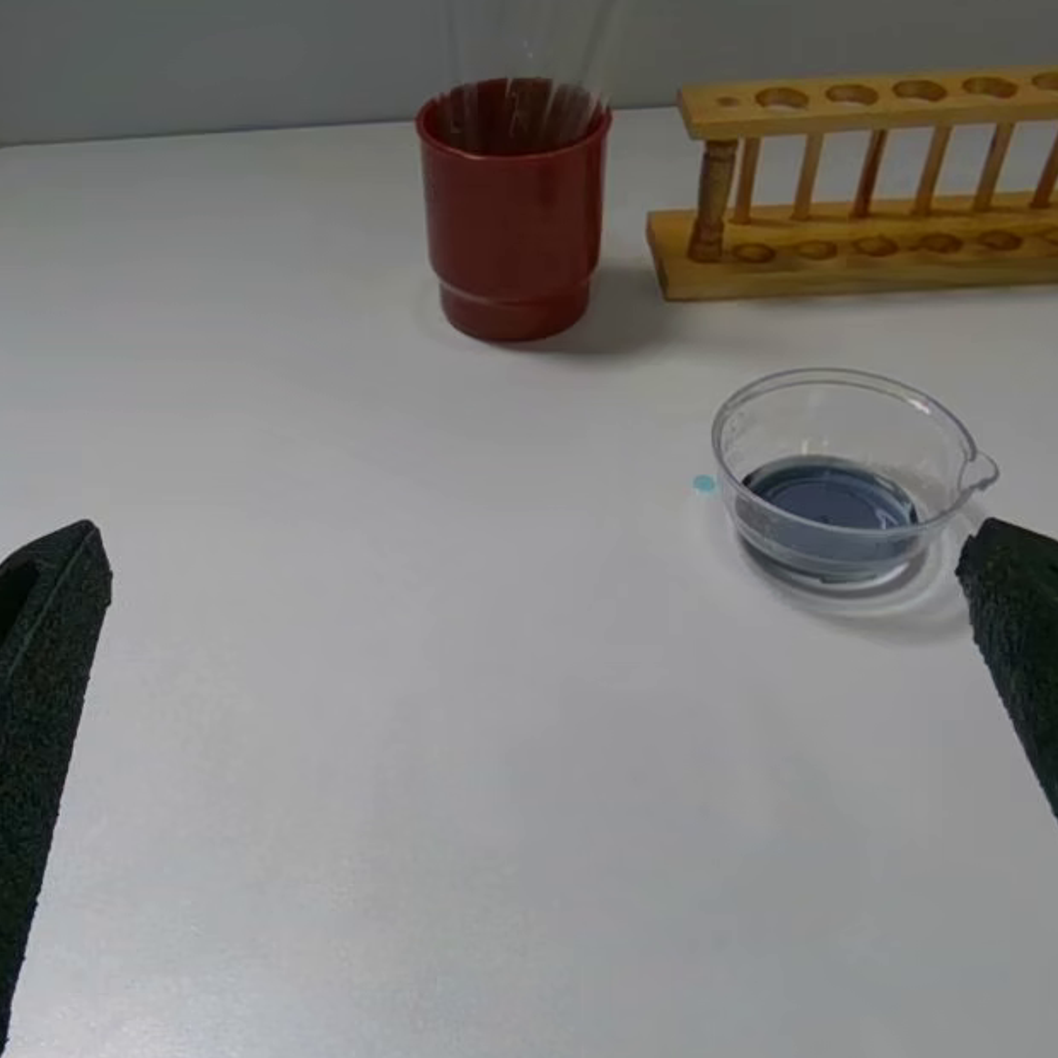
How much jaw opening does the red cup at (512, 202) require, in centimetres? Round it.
7 centimetres, roughly.
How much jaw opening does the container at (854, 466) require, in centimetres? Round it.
9 centimetres, roughly.
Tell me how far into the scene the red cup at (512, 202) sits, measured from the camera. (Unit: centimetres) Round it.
Maybe 45 centimetres.
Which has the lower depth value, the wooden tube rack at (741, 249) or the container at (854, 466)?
That would be the container.
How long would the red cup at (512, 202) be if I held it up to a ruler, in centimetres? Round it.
Probably 11 centimetres.
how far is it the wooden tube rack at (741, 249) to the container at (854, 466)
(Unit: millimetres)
Around 154 millimetres, point to point.
